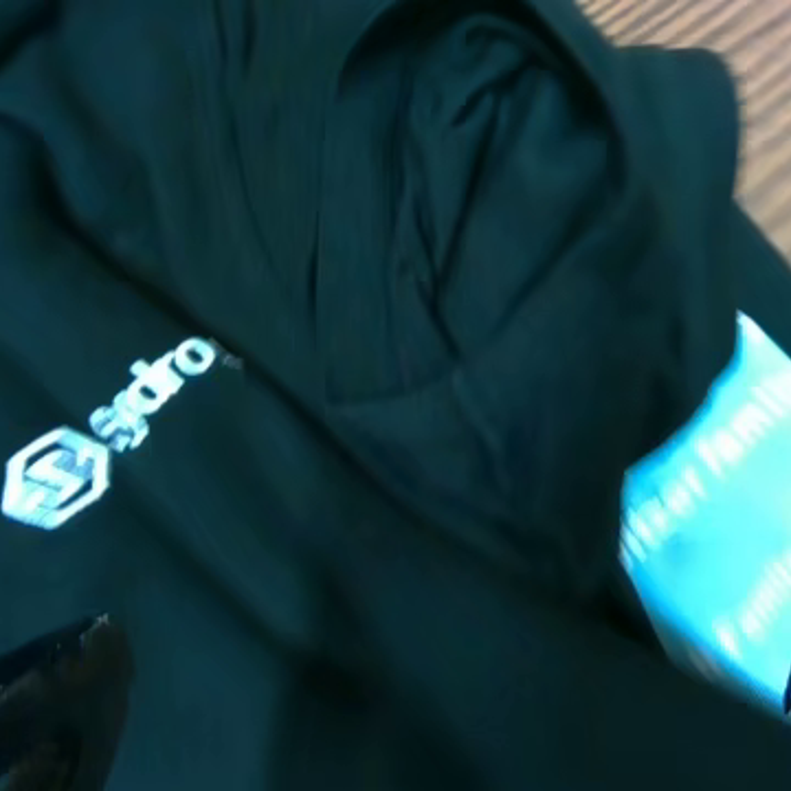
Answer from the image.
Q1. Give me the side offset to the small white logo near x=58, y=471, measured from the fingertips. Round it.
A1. 10 centimeters to the left

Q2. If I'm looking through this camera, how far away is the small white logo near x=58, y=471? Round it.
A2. 17 centimeters

